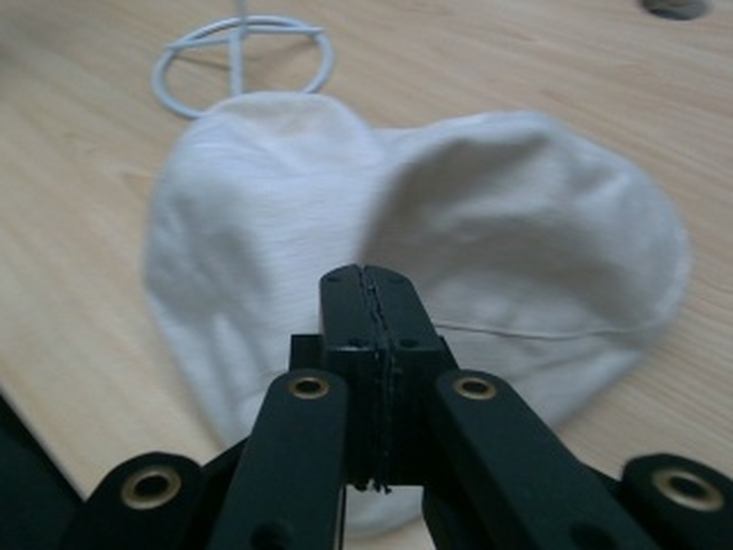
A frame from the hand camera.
Q: Need depth of the spot at (202,404) from the camera. Roughly is fine. Say it as you would aloud.
A: Nine inches.
Q: Need depth of the spot at (79,134) from the camera. Roughly is fine. Say it as you would aloud.
A: Thirteen inches.
Q: Need depth of the spot at (333,344) from the camera. Roughly is fine. Say it as you would aloud.
A: Three inches.
Q: Need depth of the spot at (569,28) from the camera. Roughly is fine. Say it as you would aloud.
A: Fifteen inches.
Q: Need depth of the spot at (5,129) from the camera. Roughly is fine. Say it as you would aloud.
A: Thirteen inches.
Q: Need depth of the spot at (65,473) from the camera. Roughly is fine. Say it as you would aloud.
A: Eight inches.
Q: How far do you reckon the spot at (333,344) is from the spot at (569,28)? Roughly is fine. Say it as you would aloud.
A: Sixteen inches.
